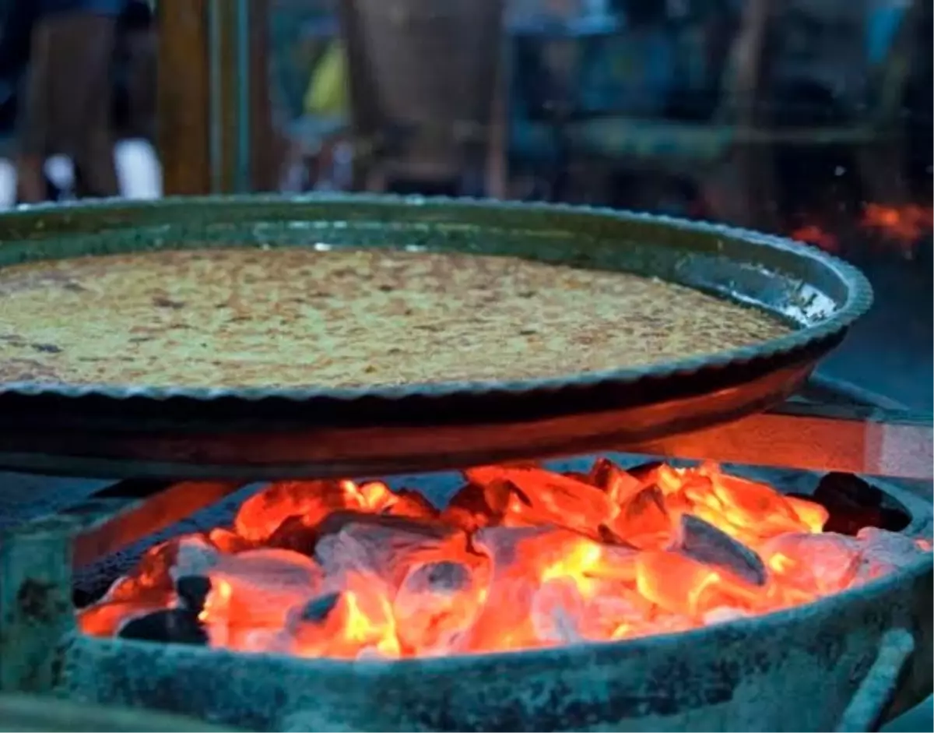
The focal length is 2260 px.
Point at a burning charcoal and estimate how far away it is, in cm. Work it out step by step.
Pixel: (549, 499)
Endpoints: (465, 471), (615, 519)
Apparent size = √((615 − 465)² + (519 − 471)²) = 157 px
True size ≈ 9.2 cm
Distance from the camera = focal length × true size / apparent size = 2260 × 9.2 / 157 = 132.4 cm
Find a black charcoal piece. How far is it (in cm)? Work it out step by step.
Pixel: (166, 627)
Endpoints: (121, 629), (204, 629)
Apparent size = 204 − 121 = 83 px
True size ≈ 4.2 cm
Distance from the camera = focal length × true size / apparent size = 2260 × 4.2 / 83 = 114.4 cm
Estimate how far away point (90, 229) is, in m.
1.478
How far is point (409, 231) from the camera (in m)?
1.519
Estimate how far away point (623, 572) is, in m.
1.209
